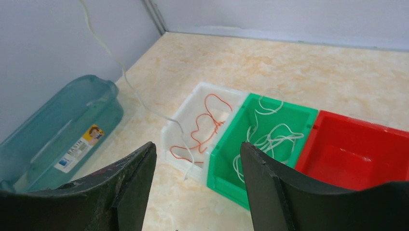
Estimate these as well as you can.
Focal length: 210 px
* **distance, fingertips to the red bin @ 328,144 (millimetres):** 303
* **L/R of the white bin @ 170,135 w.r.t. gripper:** left
